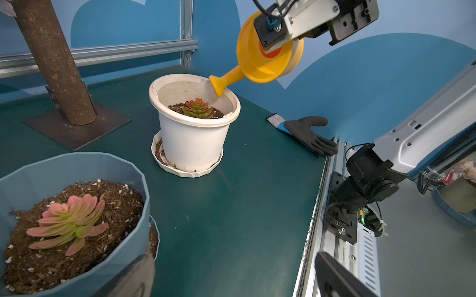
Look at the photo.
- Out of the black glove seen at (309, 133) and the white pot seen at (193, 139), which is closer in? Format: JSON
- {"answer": "white pot"}
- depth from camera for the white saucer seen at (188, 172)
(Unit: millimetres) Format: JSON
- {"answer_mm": 344}
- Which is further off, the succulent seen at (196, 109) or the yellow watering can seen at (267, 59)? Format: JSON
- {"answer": "succulent"}
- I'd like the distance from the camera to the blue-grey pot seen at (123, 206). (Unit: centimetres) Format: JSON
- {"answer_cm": 20.6}
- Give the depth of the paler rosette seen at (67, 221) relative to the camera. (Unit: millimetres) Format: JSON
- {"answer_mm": 166}
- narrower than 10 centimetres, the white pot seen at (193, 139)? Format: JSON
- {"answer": false}
